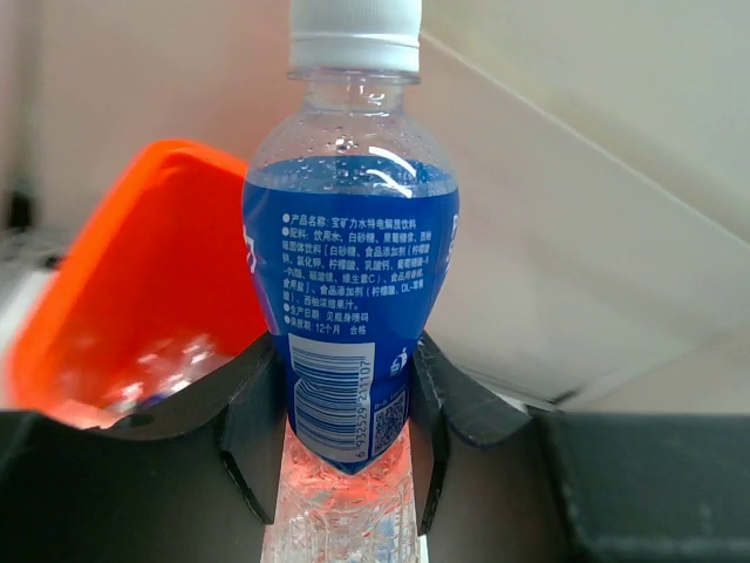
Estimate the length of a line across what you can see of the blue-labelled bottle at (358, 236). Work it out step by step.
Physical size ~ 5.1 cm
Edges: (245, 236), (454, 236)
Size in pixels = 454 - 245 = 209 px
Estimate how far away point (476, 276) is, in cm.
78.6
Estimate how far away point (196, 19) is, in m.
0.49
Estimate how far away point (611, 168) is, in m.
0.62
